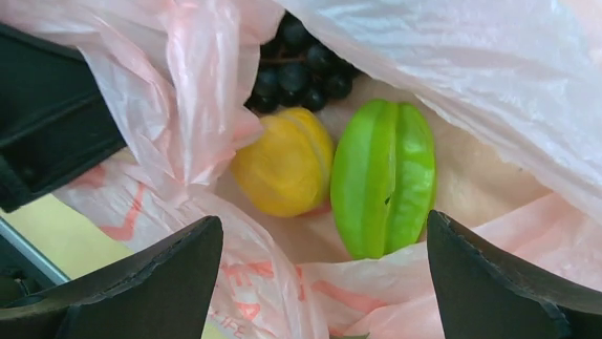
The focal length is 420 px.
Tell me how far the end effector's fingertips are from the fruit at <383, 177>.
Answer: 65 millimeters
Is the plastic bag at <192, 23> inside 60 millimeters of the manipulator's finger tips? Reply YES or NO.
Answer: NO
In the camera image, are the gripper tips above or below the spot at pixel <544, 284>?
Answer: above
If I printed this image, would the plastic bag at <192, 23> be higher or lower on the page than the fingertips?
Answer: higher
